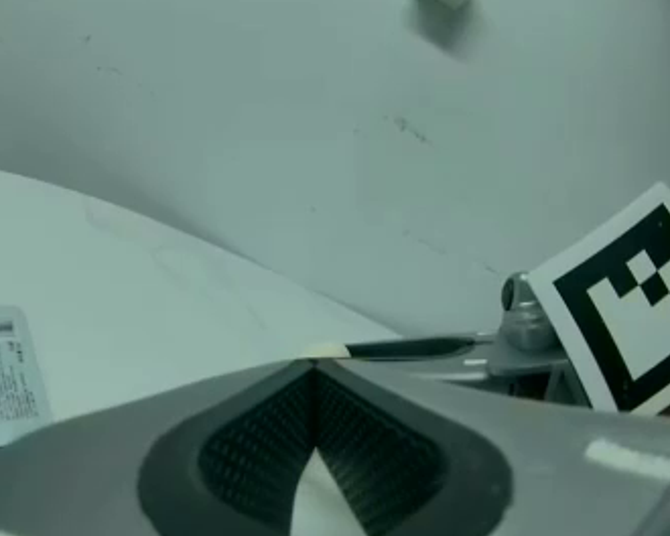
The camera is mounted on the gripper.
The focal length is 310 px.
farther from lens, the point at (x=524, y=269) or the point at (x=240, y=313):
point at (x=524, y=269)
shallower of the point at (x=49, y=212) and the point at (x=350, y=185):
point at (x=49, y=212)
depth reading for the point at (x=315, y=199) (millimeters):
465
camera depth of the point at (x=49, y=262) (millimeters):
222
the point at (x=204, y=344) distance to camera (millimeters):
274
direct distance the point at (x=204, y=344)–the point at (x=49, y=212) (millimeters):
251
